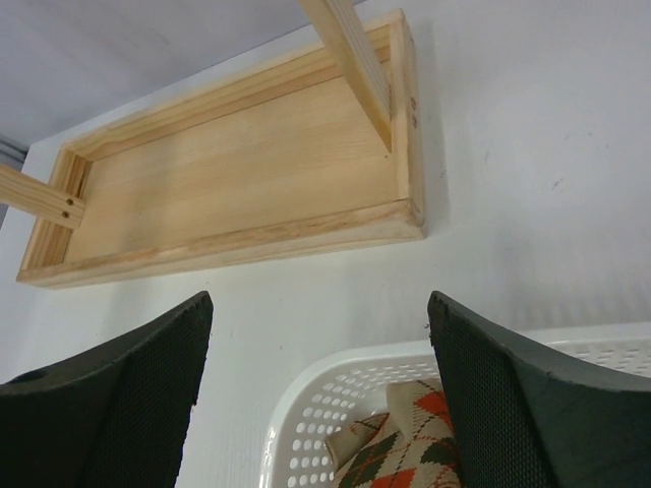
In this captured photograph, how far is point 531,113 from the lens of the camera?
357mm

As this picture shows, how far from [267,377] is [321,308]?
3.38 inches

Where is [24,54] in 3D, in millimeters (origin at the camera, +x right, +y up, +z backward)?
(-478, 305, -630)

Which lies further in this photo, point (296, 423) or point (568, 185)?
point (568, 185)

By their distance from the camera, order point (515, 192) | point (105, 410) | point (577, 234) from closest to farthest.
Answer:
point (105, 410)
point (577, 234)
point (515, 192)

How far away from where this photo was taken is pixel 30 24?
582 millimetres

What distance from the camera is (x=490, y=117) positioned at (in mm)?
373

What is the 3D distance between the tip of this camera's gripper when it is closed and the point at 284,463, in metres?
0.177

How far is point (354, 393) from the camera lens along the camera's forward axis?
307mm

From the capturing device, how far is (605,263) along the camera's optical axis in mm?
290

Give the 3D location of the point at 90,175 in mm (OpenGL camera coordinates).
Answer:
(-390, 116, -658)

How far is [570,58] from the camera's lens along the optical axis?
1.174 feet

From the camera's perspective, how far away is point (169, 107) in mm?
540

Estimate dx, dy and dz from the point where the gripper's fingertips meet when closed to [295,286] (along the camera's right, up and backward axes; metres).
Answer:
(-0.027, -0.021, -0.257)

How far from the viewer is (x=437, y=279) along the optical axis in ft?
1.126

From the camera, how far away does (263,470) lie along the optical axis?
10.28 inches

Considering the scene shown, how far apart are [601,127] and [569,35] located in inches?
4.21

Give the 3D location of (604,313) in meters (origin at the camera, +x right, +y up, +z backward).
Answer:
(0.200, -0.049, -0.280)

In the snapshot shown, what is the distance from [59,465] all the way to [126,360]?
2.4cm

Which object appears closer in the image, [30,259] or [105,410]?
[105,410]

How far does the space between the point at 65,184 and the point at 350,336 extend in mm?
539

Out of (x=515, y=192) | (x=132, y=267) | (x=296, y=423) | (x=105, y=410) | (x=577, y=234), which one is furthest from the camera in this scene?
(x=132, y=267)

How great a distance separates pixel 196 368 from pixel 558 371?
0.104 m

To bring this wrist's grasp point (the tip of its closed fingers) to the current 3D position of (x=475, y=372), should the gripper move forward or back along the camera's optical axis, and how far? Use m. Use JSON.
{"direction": "back", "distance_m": 0.045}

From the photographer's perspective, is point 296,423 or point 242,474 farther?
point 242,474

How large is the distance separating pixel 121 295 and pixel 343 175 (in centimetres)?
33.6

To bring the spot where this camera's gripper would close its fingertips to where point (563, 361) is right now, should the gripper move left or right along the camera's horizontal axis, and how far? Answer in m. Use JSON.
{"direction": "right", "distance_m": 0.053}
